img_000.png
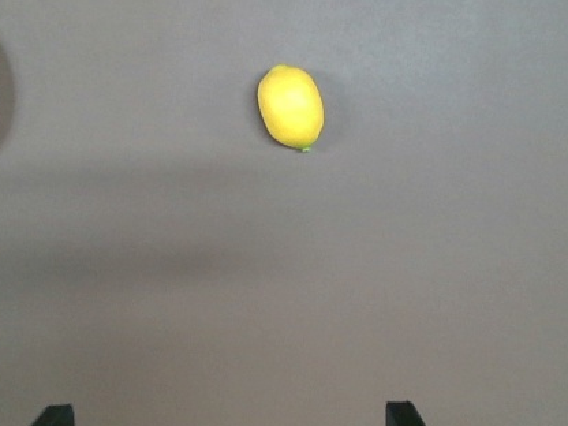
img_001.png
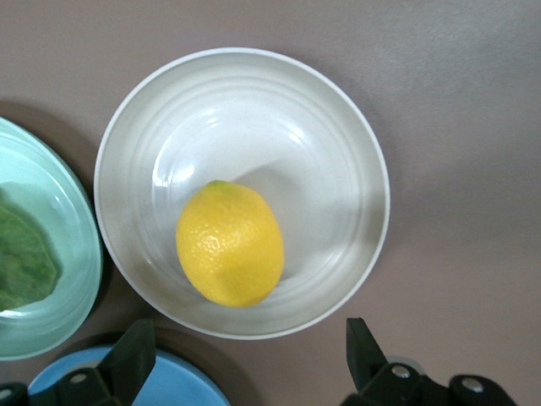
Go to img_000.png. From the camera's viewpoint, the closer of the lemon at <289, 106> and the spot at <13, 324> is the lemon at <289, 106>.
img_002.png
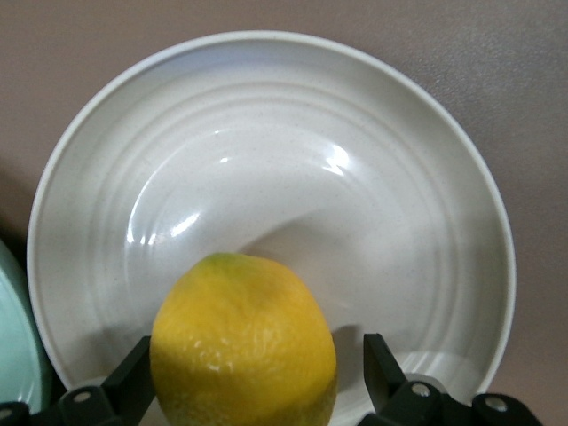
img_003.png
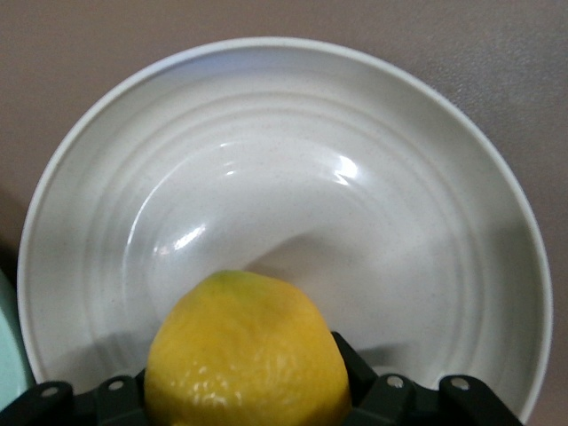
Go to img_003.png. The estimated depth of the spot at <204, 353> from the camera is 0.10m.
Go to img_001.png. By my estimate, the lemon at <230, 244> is 0.18m from the camera.
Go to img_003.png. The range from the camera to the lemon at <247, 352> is 0.10m.
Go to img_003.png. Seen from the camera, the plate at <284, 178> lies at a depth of 0.14m.
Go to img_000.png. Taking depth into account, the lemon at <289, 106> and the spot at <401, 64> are 0.14m apart.
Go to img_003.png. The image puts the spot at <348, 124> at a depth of 0.13m.
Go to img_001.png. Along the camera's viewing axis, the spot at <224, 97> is 0.22m out.
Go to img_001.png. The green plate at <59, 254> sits 0.26m from the camera.
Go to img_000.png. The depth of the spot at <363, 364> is 0.63m.
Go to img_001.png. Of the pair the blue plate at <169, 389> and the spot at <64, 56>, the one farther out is the blue plate at <169, 389>.
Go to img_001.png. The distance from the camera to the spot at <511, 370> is 0.25m.
